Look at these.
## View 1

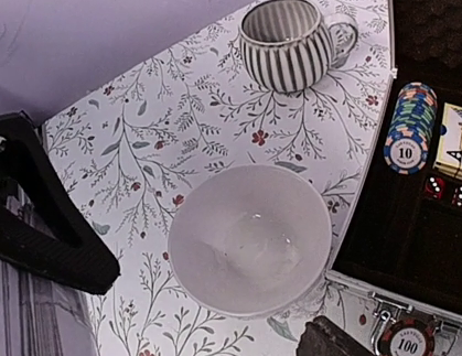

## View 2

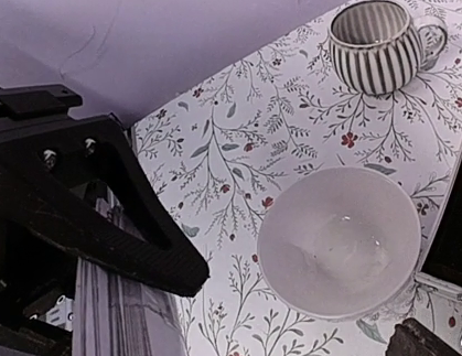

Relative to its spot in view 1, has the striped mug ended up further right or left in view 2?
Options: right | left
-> right
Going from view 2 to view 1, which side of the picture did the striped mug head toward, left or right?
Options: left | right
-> left
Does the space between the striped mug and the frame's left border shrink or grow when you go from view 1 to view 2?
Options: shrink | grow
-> grow
